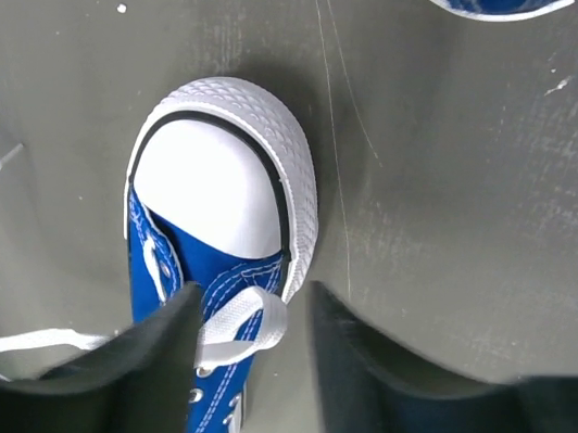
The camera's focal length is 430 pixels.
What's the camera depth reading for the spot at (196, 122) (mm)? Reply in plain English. Maybe 145mm.
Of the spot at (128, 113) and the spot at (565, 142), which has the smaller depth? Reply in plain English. That would be the spot at (565, 142).
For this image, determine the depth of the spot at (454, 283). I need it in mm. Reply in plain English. I'd say 178mm.
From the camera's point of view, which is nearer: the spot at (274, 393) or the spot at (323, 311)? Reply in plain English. The spot at (323, 311), I think.
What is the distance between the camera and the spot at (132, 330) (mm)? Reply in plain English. The depth is 95mm.
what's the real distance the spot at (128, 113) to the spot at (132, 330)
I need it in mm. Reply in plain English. Just about 142mm.
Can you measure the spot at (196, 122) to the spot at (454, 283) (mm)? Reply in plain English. Somewhere around 121mm.
